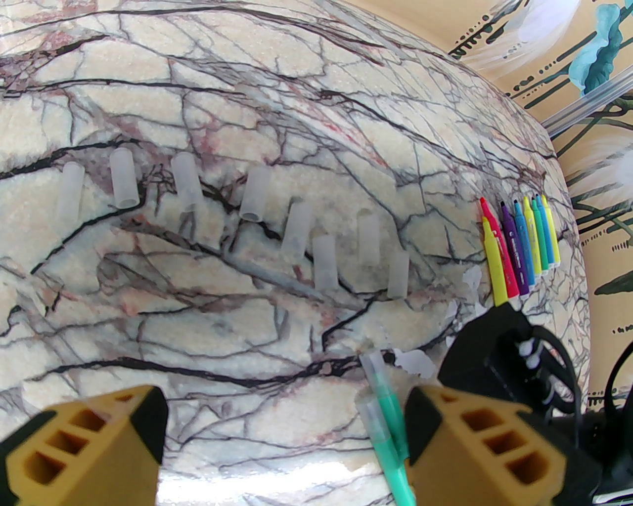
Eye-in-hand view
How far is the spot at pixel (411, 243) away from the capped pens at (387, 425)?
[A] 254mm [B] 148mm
[B] 148mm
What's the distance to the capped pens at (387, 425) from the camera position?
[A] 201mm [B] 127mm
[A] 201mm
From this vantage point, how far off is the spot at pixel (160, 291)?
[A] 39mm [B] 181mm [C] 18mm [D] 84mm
[B] 181mm
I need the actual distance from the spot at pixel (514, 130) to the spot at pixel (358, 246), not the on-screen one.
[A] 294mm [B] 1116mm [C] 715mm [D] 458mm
[D] 458mm
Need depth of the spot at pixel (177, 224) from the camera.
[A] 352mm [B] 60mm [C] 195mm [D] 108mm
[C] 195mm
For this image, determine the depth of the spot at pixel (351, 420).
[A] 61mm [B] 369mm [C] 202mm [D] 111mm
[C] 202mm
